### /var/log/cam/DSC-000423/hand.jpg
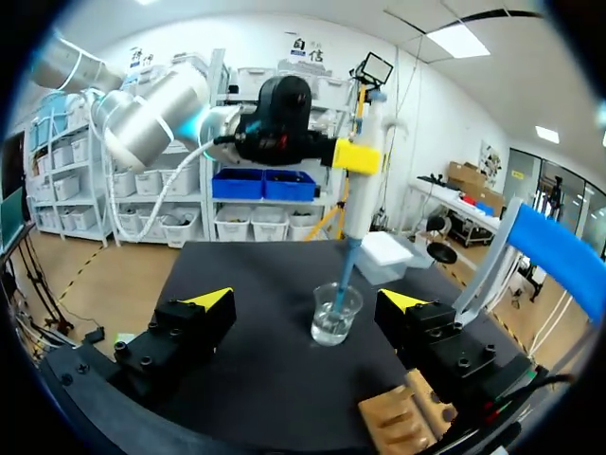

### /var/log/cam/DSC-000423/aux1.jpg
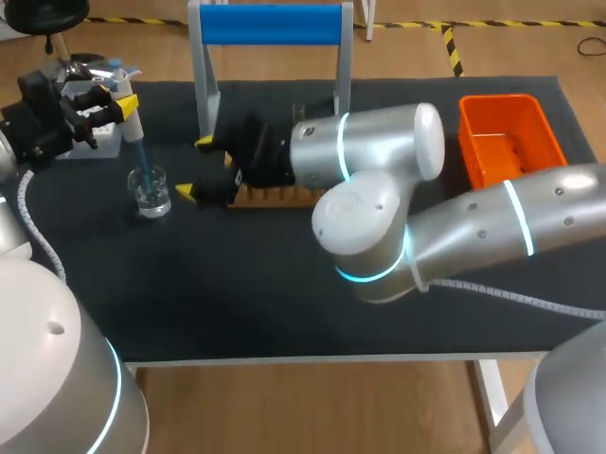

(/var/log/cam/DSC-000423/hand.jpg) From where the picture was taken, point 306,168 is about 2.2 m away.
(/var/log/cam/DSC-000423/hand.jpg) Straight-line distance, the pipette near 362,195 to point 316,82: 1.7 m.
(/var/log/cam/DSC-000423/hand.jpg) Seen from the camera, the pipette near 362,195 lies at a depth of 0.2 m.
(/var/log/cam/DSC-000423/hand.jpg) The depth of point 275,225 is 1.7 m.
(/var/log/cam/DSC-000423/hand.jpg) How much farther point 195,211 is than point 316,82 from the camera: 0.3 m.
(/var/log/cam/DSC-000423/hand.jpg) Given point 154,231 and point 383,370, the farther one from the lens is point 154,231.
